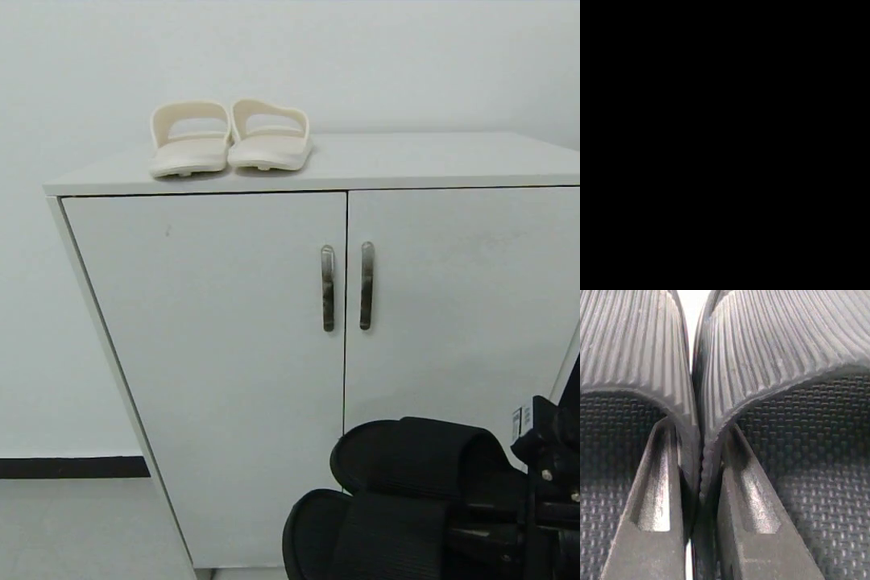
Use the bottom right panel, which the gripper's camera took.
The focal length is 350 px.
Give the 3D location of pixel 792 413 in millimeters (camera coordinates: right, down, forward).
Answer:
(23, -8, 129)

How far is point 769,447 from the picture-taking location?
122mm

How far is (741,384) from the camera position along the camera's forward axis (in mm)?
83

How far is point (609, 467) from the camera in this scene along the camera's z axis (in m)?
0.111

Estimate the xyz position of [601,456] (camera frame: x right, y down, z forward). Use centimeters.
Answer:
(-4.2, 0.7, 11.2)

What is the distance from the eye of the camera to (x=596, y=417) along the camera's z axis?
4.69 inches

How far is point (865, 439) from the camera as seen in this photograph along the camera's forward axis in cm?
12.6

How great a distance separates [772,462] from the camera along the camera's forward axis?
0.392 feet

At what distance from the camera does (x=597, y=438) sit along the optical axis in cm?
11.6

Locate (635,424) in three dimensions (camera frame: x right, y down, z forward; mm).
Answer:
(-32, -4, 121)

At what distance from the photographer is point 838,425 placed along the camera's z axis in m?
0.130

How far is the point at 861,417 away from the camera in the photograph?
5.18 inches
